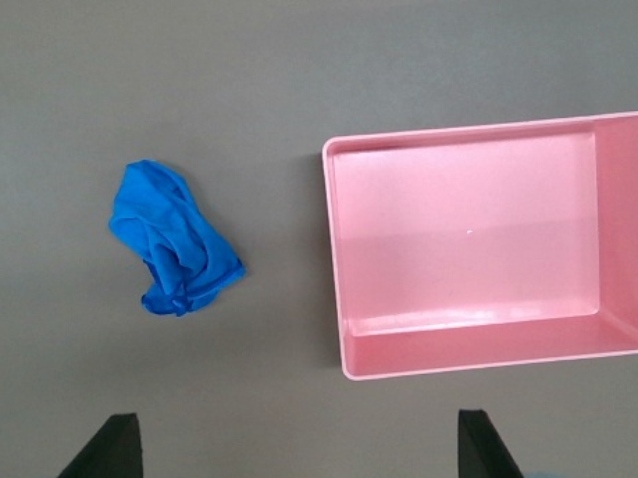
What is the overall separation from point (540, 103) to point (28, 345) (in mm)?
659

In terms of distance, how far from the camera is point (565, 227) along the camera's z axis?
611 mm

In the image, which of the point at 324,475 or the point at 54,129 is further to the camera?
the point at 324,475

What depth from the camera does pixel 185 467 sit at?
0.67m

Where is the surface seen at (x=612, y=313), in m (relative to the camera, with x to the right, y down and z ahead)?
(0.335, 0.085, 0.603)

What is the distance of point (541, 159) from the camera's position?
599 millimetres

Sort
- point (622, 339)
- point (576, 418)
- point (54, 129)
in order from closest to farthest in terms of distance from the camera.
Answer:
point (622, 339)
point (54, 129)
point (576, 418)

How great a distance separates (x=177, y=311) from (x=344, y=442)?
25.6 cm

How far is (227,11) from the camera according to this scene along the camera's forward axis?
586 mm

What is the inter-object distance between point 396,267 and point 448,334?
9.7 centimetres

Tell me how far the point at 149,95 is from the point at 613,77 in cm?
52.2

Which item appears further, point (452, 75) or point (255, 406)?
point (255, 406)

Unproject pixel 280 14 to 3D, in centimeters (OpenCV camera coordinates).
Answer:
(-4.3, -24.7, 58.5)

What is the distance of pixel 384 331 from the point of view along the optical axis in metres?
0.64

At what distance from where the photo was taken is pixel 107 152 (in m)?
0.61

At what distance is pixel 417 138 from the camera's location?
57.5 centimetres

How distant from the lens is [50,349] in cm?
65.0

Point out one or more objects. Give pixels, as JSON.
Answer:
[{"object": "pink bin", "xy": [346, 309]}]
